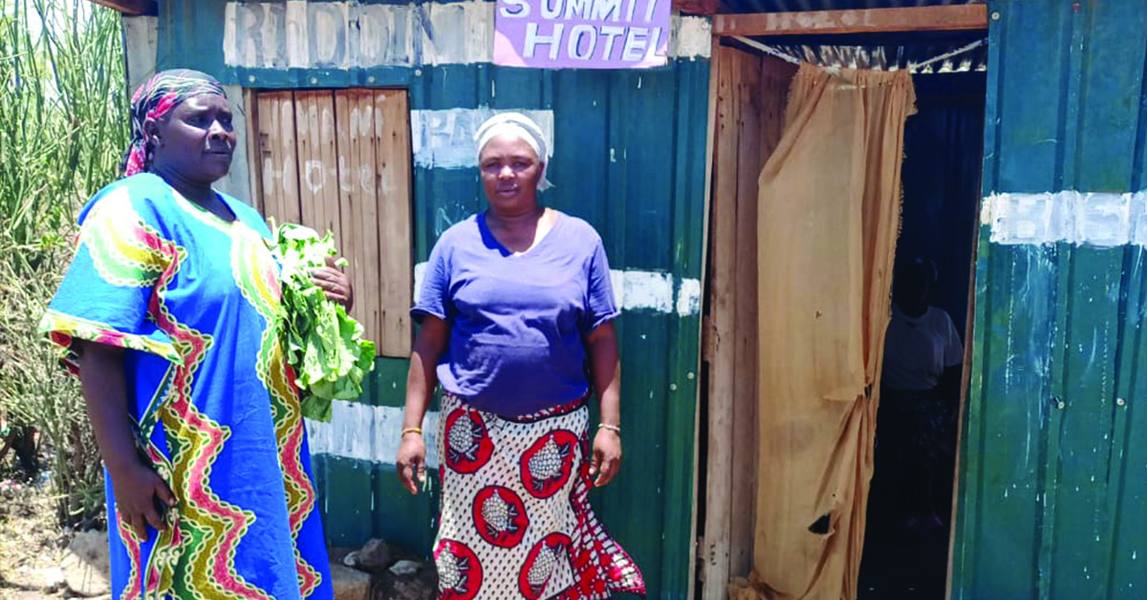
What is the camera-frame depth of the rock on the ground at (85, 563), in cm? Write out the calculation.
Edges: (90, 530), (89, 597)
True size parallel to the image plane ≈ 31.7 cm
Size in pixels = √((90 − 89)² + (597 − 530)²) = 67 px
Focal length ≈ 930 px
Depth = focal length × true size / size in pixels = 930 × 31.7 / 67 = 440.0 cm
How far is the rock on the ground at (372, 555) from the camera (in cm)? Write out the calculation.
Edges: (355, 559), (394, 558)
True size parallel to the image plane ≈ 16.9 cm
Size in pixels = √((394 − 355)² + (559 − 558)²) = 39 px
Depth = focal length × true size / size in pixels = 930 × 16.9 / 39 = 403.0 cm
